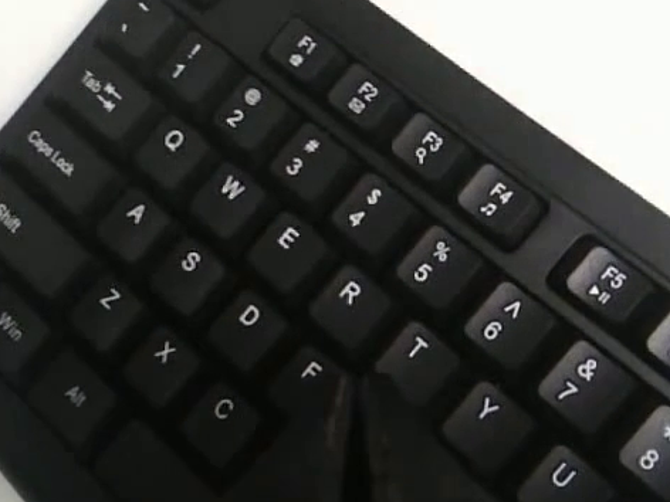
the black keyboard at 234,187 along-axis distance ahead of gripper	58 mm.
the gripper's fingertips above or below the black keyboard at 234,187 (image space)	Below.
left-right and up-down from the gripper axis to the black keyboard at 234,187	Left 27 mm; up 34 mm.
